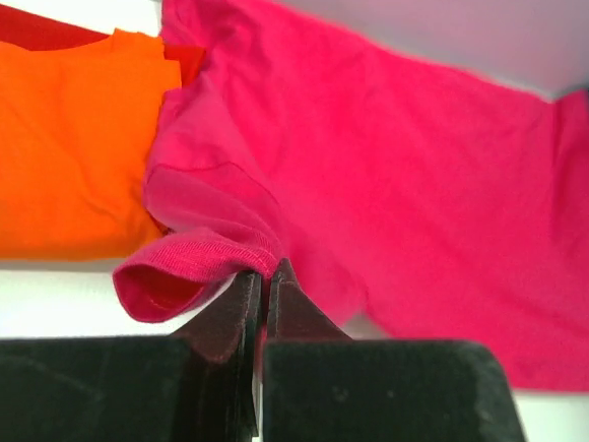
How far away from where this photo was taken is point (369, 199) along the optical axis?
402mm

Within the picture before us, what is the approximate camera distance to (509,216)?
465 mm

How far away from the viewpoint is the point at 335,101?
43.9 cm

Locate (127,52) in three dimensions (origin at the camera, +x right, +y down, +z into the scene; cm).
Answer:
(-16.1, -16.2, 37.7)

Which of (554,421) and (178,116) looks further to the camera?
(554,421)

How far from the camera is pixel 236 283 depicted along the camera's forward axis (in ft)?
0.373

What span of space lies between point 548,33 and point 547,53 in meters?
0.040

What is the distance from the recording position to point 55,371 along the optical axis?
0.105ft

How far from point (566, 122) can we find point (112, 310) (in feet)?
2.026

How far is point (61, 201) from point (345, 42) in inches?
13.84

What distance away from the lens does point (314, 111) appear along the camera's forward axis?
16.61 inches

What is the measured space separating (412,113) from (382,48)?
0.321 ft

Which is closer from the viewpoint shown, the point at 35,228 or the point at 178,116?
the point at 35,228

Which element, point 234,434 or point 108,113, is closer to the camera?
point 234,434

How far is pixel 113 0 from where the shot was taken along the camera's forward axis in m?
0.446

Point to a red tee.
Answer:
(23, 25)

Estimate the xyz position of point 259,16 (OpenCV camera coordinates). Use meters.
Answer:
(-0.038, -0.223, 0.430)

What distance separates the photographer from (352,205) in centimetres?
39.0
